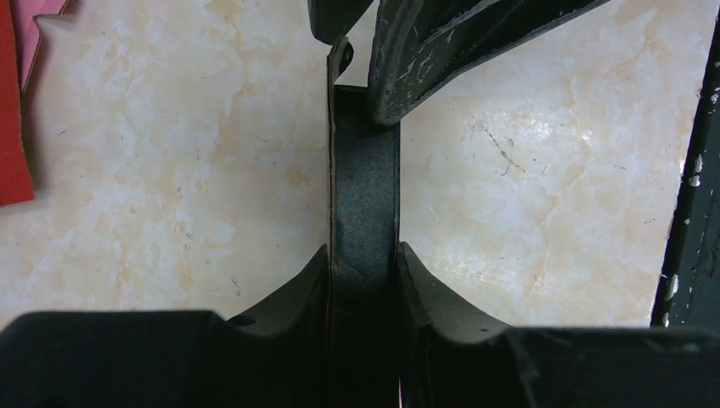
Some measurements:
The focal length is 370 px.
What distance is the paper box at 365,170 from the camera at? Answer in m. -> 0.125
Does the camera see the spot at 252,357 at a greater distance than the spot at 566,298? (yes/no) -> no
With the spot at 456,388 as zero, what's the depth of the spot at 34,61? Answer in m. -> 0.175
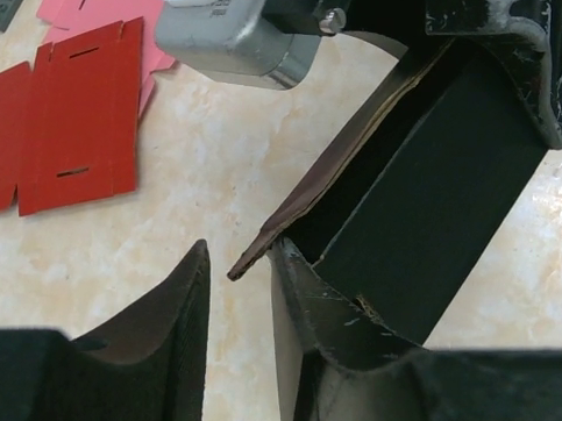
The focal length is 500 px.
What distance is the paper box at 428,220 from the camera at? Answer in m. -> 0.178
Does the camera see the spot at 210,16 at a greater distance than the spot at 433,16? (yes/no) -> no
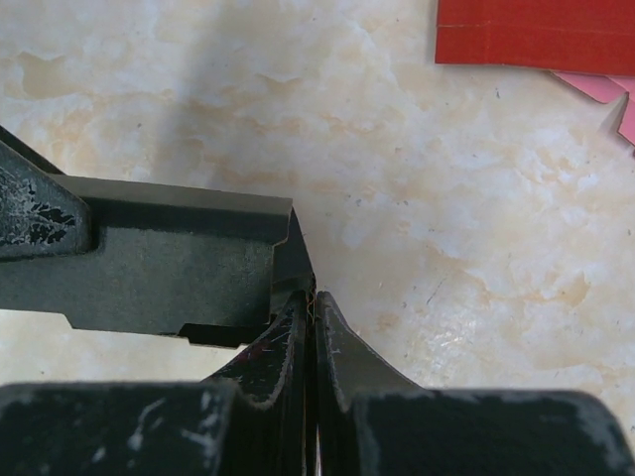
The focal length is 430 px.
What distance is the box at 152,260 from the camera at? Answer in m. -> 0.115
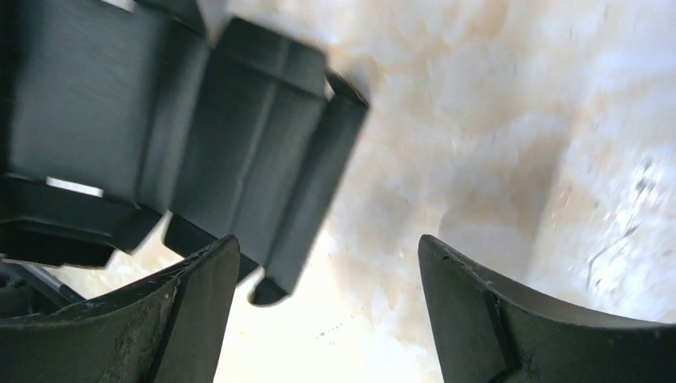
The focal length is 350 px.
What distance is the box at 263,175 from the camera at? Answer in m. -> 0.212
